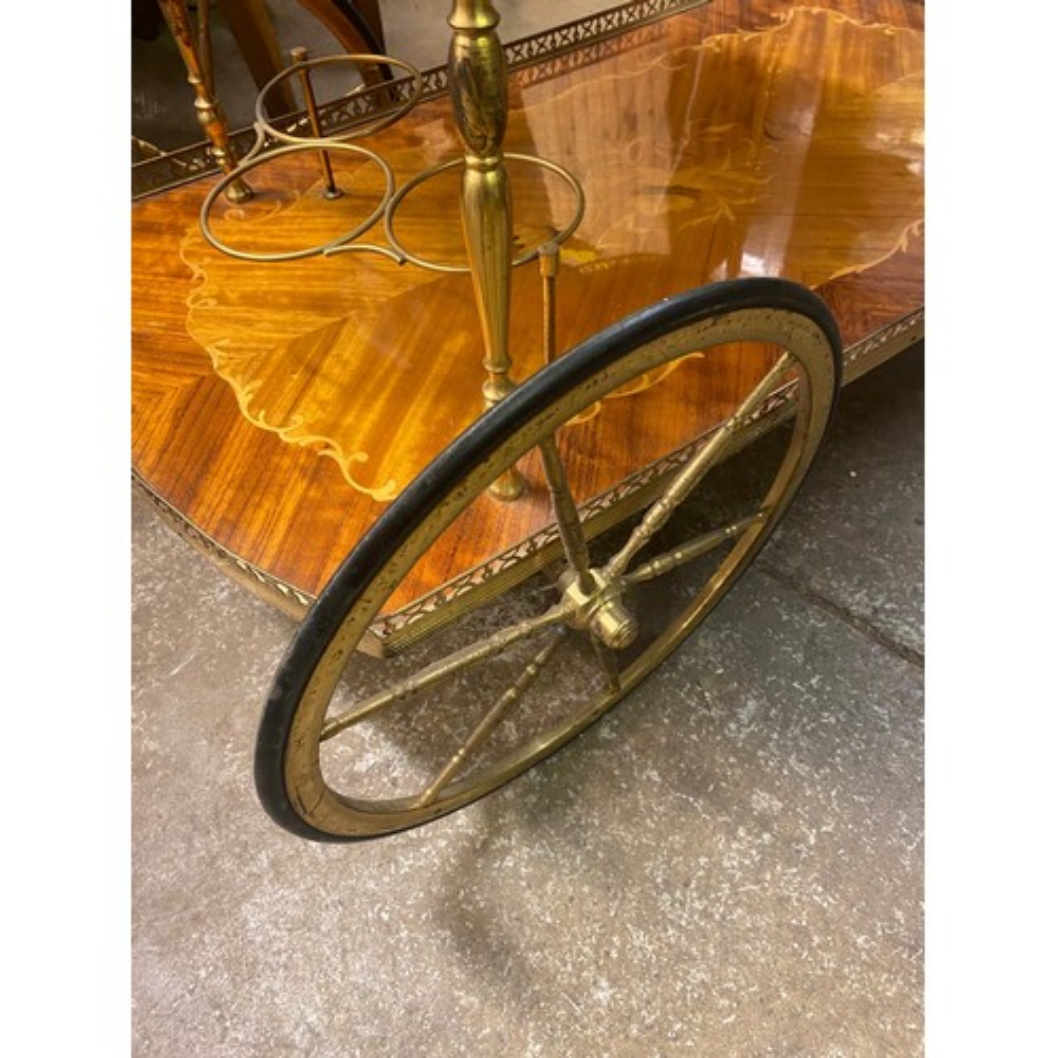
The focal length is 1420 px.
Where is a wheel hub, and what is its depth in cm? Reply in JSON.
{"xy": [599, 610], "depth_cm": 58.5}
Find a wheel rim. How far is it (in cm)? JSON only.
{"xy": [555, 612], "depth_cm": 58.3}
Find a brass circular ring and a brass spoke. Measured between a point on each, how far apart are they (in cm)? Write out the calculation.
Brass circular ring: pixel (458, 163), depth ≈ 67.9 cm
Brass spoke: pixel (445, 669), depth ≈ 56.1 cm
Offset across the image ≈ 23.1 cm
Depth offset = 67.9 - 56.1 = 11.8 cm
Distance = √(offset across the image² + depth offset²) = √(23.1² + 11.8²) = 25.9 cm
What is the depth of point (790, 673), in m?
0.708
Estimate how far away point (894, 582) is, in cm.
74.5
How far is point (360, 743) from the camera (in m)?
0.697
